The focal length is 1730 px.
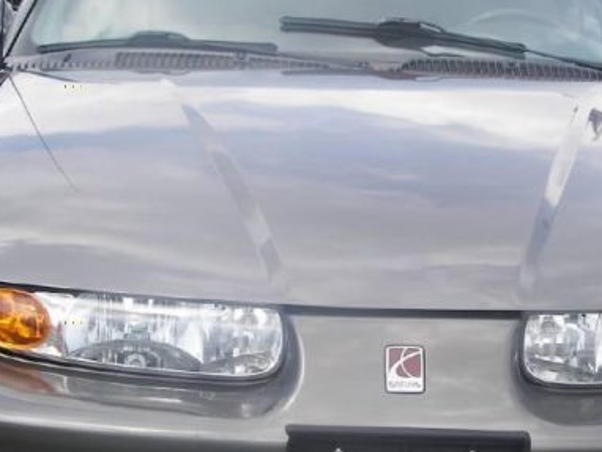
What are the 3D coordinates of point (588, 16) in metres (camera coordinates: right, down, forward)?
(0.63, -0.46, 3.80)

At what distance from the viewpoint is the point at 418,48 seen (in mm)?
3660

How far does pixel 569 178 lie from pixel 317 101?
0.57 meters

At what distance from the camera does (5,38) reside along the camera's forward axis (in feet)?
12.5

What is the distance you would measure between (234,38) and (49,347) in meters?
1.23

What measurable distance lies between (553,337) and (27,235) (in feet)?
2.69

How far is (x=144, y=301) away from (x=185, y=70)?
3.23ft

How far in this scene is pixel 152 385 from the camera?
99.9 inches

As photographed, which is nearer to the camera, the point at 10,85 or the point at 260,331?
the point at 260,331

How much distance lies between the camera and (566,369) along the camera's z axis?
2528 mm

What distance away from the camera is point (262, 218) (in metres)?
2.71

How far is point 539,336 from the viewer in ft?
8.31

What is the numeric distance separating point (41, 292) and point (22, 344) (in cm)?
8

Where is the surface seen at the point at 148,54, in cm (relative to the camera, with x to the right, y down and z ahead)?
(-31, -35, 359)

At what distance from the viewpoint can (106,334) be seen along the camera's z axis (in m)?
2.57

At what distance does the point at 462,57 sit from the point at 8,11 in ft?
4.51

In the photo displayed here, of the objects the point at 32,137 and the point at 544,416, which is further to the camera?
the point at 32,137

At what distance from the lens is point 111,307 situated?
8.47ft

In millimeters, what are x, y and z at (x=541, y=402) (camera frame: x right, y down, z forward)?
(349, 256, 2496)

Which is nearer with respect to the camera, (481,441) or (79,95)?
(481,441)

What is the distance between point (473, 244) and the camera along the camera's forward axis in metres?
2.66
